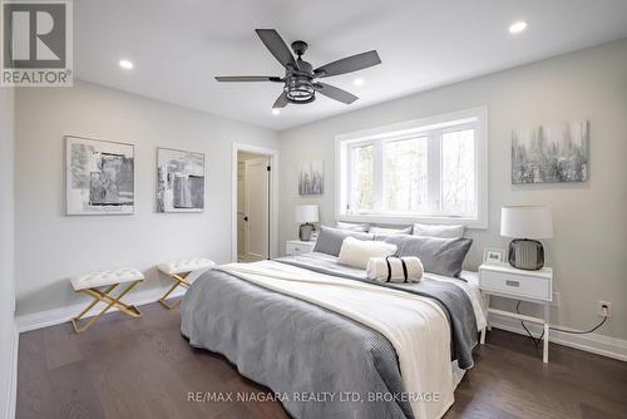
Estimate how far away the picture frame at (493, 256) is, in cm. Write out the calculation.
Edges: (483, 256), (505, 257)
True size: about 22.1 cm
Size in the image = sqrt((505 - 483)^2 + (257 - 256)^2) = 22 px
Focal length: about 280 px
Depth = focal length * true size / size in the image = 280 * 22.1 / 22 = 281.3 cm
